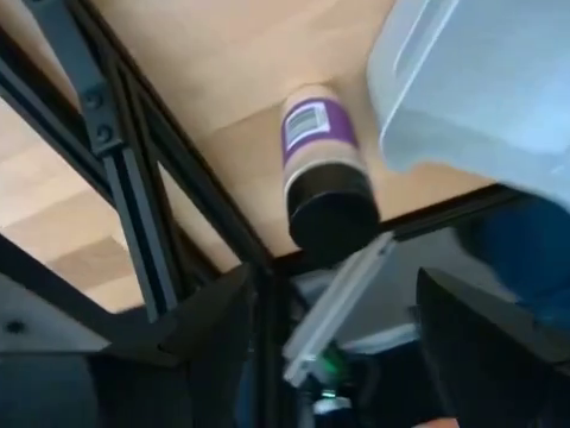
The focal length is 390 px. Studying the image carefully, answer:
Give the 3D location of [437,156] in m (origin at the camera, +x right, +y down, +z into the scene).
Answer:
(0.089, -0.034, 0.223)

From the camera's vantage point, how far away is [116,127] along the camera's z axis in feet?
0.651

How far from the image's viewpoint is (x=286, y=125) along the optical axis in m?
0.234

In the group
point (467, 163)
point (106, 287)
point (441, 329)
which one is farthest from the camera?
point (106, 287)

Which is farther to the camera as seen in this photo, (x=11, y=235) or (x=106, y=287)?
(x=106, y=287)

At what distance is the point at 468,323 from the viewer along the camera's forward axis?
7.6 centimetres

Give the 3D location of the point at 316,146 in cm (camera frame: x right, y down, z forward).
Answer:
(1.6, -3.4, 19.5)

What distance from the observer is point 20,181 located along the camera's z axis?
0.948 ft

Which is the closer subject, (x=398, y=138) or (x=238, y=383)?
(x=238, y=383)

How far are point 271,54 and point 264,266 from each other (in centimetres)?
17.5

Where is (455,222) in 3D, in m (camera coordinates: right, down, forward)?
(0.149, 0.008, 0.332)

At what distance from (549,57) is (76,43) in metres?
0.283

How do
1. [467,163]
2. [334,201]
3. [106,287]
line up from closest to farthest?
[334,201] → [467,163] → [106,287]

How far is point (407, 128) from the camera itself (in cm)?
23.5

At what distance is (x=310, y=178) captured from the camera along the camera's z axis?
18.0 centimetres

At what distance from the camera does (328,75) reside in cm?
24.7

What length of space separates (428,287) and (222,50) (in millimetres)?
195

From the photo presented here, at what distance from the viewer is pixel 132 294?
0.384 metres

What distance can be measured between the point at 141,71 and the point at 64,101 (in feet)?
0.180

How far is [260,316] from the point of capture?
31.1cm

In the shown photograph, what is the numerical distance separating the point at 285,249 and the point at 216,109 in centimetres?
14.4

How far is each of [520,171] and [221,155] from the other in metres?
0.209

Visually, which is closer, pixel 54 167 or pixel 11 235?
pixel 54 167
